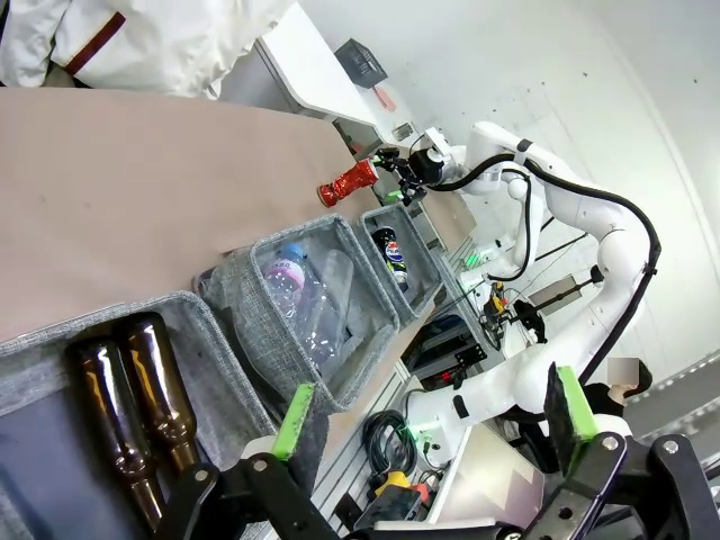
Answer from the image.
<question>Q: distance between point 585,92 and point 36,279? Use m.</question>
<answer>roughly 3.22 meters</answer>
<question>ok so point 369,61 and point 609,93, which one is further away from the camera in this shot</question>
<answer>That's point 609,93.</answer>
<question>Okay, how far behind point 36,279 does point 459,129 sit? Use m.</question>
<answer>2.72 meters.</answer>
